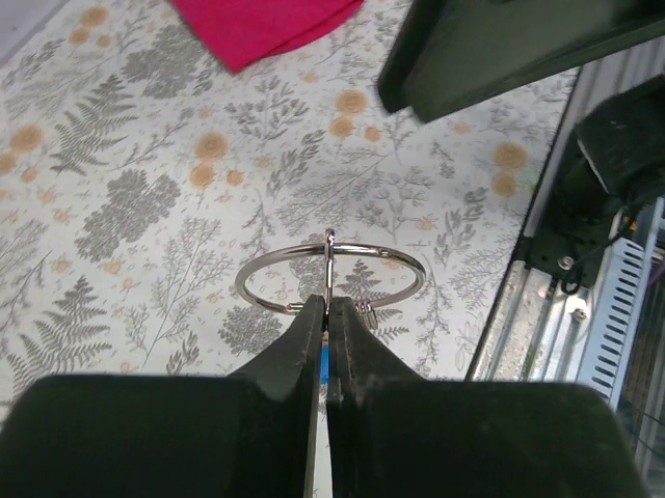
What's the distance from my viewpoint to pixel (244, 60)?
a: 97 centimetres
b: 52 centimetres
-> b
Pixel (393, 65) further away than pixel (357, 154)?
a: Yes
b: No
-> b
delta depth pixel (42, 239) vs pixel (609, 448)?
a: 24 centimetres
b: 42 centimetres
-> b
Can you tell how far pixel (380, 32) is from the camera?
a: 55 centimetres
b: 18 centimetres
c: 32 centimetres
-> a
